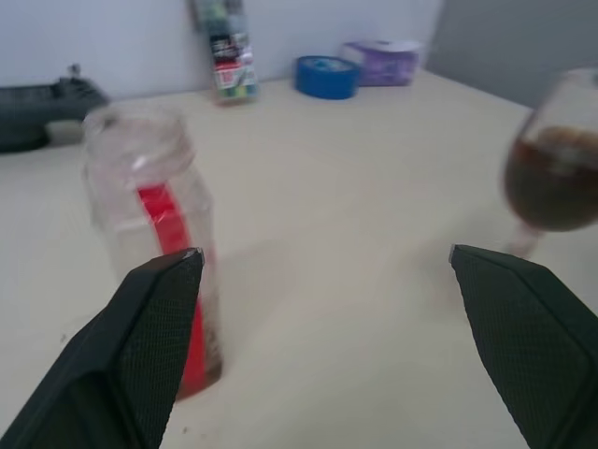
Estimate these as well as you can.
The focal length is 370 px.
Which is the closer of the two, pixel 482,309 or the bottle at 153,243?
pixel 482,309
